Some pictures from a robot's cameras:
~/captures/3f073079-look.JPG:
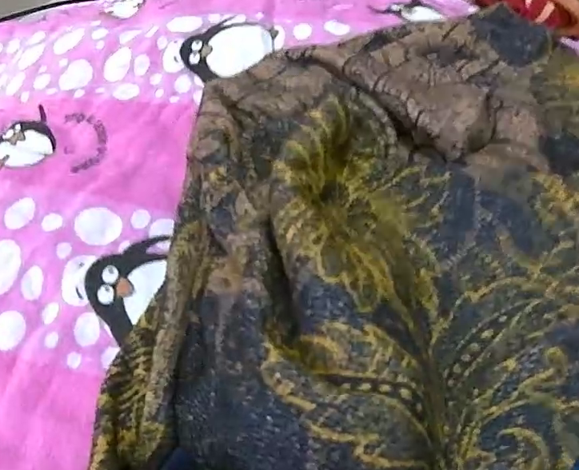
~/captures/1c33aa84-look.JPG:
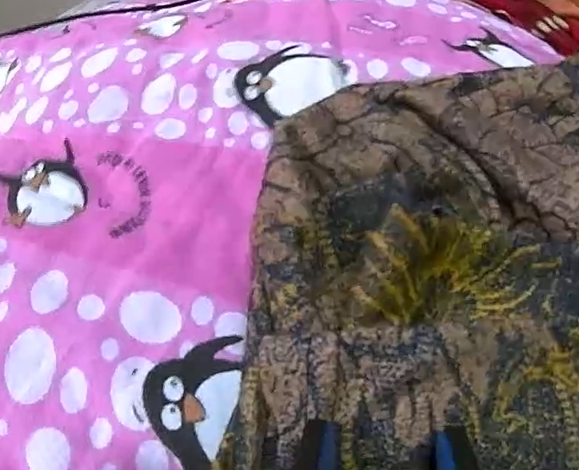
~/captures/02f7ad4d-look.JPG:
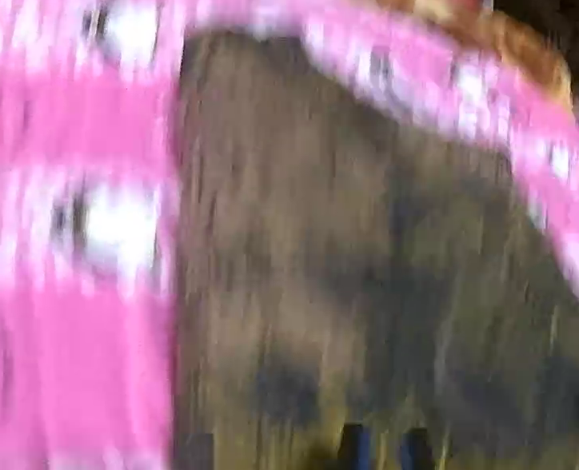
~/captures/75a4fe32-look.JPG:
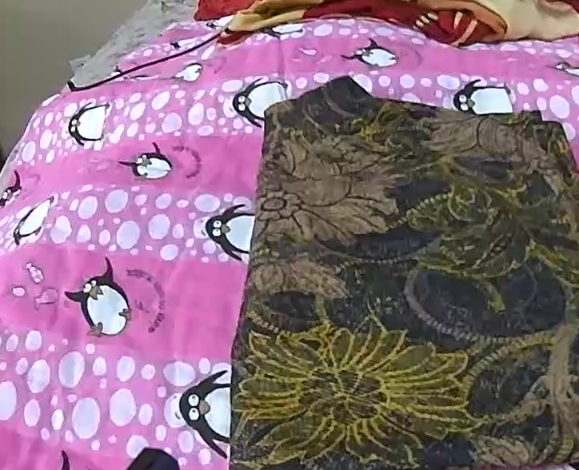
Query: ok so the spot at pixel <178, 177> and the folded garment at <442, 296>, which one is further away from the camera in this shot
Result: the spot at pixel <178, 177>
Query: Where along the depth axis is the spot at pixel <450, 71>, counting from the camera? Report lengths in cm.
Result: 39.1 centimeters
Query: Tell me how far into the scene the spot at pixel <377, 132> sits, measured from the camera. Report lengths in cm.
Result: 35.9 centimeters
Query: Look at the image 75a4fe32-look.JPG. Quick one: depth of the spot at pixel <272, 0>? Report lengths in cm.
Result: 48.7 centimeters
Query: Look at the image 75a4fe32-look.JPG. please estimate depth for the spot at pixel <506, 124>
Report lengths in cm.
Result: 34.3 centimeters
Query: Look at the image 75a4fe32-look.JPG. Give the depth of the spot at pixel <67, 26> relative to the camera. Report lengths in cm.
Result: 133.6 centimeters
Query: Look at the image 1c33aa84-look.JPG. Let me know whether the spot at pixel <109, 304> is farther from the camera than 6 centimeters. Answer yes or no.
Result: yes
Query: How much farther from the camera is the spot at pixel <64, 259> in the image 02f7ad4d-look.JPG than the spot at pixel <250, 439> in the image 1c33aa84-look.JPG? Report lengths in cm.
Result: 7.2 centimeters
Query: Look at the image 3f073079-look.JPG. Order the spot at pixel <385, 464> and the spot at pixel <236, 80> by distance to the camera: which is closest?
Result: the spot at pixel <385, 464>
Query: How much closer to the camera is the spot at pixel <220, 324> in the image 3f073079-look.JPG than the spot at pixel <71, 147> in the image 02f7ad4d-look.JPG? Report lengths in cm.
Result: 10.4 centimeters
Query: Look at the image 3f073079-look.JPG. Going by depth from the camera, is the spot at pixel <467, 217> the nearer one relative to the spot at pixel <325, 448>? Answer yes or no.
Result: no
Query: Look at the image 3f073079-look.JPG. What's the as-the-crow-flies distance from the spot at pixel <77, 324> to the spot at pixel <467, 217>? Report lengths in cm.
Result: 13.6 centimeters
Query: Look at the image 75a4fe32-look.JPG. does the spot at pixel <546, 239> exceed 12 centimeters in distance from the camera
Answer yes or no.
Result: yes
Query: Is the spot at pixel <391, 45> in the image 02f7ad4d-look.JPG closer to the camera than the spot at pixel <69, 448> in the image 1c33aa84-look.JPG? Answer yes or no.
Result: no
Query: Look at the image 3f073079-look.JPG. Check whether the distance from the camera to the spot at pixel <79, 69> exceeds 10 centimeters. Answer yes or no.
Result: yes
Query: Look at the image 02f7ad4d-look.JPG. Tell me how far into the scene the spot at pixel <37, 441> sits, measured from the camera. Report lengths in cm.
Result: 13.3 centimeters
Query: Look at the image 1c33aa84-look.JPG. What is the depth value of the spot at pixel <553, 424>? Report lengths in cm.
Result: 10.7 centimeters
